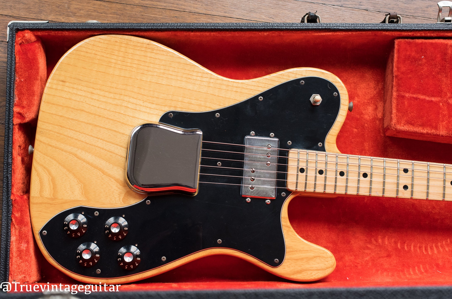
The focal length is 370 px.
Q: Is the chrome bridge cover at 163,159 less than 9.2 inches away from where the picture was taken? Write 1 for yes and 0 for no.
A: 0
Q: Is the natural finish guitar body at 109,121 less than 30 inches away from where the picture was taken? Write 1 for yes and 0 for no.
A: 1
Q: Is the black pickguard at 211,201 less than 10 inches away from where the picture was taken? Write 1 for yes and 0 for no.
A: 0
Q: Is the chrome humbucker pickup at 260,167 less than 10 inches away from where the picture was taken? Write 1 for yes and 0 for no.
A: 0
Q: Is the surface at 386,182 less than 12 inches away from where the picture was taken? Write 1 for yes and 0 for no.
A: 0
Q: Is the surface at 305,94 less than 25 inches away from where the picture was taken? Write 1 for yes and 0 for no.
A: 1
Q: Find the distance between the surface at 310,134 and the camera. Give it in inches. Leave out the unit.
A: 18.6
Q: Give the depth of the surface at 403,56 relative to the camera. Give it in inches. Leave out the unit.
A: 19.7
